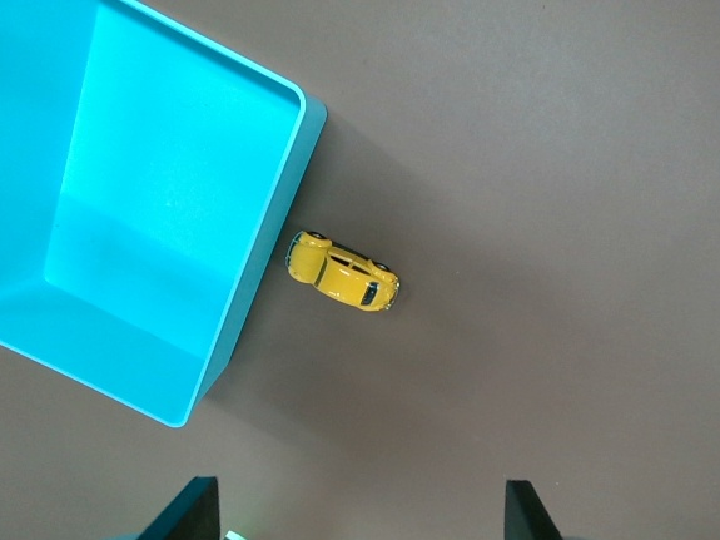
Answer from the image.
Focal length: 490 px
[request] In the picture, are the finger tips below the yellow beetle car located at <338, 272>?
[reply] yes
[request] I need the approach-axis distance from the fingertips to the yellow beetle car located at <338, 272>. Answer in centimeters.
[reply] 29.1 centimeters
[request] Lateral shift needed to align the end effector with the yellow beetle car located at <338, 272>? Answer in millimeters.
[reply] 42 millimeters left
